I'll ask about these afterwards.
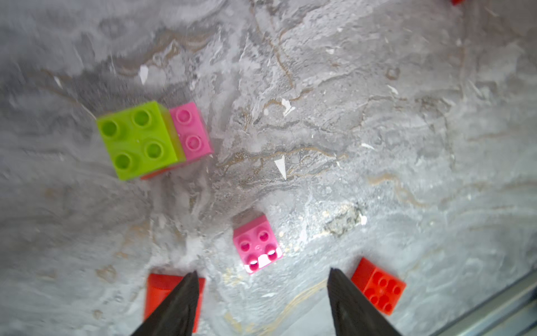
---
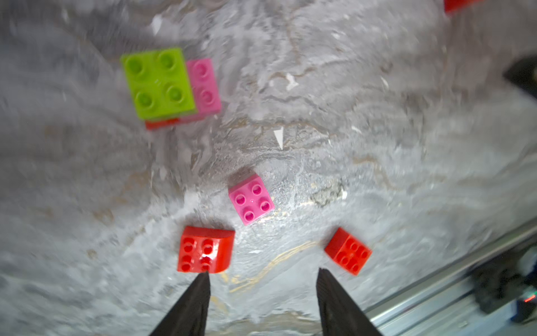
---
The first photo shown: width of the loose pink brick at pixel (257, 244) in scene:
31 mm
